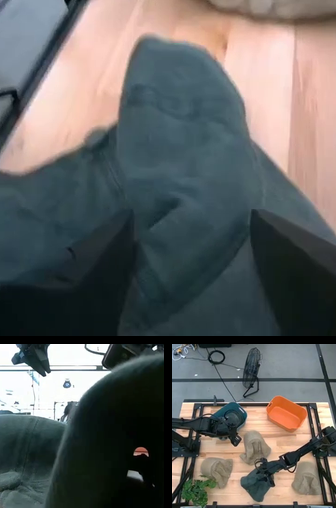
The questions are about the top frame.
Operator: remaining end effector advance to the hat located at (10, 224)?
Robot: 16mm.
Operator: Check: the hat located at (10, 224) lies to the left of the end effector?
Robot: Yes.
